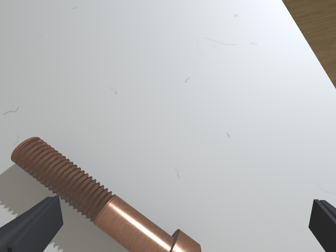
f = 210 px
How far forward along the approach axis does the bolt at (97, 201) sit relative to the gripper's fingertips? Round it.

Approximately 0.01 meters.

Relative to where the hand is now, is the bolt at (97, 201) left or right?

The bolt at (97, 201)? left.

